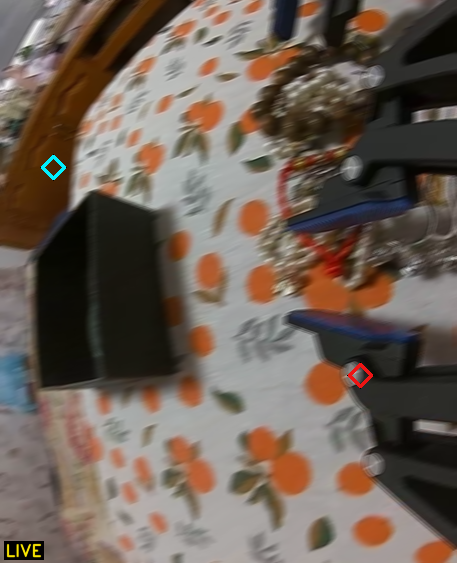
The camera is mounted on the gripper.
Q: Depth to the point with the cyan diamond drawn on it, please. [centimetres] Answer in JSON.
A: {"estimate_cm": 137.8}
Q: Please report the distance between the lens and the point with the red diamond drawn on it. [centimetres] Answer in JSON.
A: {"estimate_cm": 7.6}
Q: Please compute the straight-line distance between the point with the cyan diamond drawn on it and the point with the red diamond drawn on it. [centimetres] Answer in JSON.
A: {"estimate_cm": 175.1}
